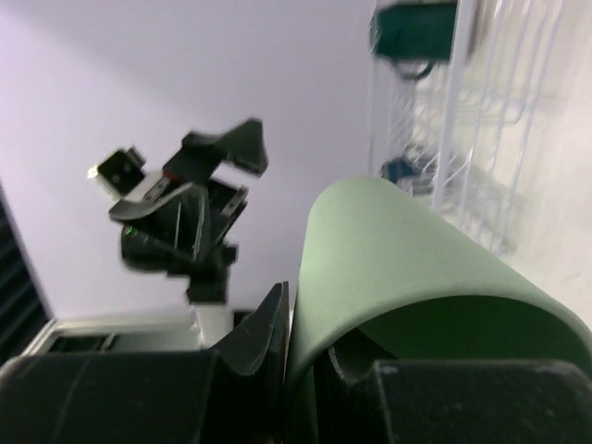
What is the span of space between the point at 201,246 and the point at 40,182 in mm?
694

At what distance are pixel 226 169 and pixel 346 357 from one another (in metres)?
0.78

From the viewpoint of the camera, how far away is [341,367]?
4.0 centimetres

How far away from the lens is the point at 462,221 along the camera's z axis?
53.5 cm

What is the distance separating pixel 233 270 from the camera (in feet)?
3.12

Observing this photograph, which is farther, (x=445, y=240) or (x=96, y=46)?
(x=96, y=46)

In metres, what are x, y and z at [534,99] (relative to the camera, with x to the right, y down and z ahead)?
(0.231, -0.128, 0.359)

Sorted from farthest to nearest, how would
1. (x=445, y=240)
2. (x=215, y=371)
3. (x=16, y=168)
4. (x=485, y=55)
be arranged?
(x=16, y=168) > (x=485, y=55) > (x=445, y=240) > (x=215, y=371)

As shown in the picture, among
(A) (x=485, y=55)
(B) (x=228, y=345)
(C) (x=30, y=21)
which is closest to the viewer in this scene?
(B) (x=228, y=345)

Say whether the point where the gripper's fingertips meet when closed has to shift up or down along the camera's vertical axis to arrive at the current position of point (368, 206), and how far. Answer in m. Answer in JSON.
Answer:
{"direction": "up", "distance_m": 0.026}

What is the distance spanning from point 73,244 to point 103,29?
0.51 meters

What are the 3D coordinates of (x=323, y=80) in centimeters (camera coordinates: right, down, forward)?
(4.0, -29.7, 72.9)

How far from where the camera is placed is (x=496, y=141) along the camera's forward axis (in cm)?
42.1

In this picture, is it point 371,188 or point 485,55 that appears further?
point 485,55

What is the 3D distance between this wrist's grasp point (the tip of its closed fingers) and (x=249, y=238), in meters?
0.77

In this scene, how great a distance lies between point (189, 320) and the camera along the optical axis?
39.14 inches

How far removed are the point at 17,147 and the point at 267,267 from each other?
61.6 centimetres

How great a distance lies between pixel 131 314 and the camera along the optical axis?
1.01 meters

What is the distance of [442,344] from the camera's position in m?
0.16

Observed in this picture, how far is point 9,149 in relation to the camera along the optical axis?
2.529ft

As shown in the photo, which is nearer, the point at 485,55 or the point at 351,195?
the point at 351,195

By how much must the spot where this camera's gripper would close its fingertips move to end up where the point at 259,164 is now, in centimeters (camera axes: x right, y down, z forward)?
(-4.4, -8.3, 22.6)

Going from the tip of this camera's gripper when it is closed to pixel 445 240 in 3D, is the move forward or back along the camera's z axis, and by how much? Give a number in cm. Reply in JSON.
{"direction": "back", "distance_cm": 4.4}

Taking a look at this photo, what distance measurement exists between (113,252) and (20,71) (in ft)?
1.41

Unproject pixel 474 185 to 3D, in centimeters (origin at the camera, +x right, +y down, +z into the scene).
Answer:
(23.6, -5.9, 50.1)

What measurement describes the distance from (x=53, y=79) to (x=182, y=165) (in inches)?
20.91

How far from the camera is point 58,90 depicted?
28.24 inches
